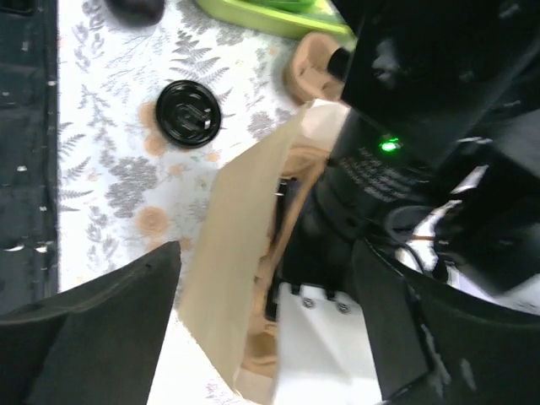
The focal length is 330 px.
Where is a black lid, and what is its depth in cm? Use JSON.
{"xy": [188, 113], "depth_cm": 45.3}
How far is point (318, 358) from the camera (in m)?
0.151
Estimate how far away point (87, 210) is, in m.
0.414
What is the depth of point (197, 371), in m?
0.459
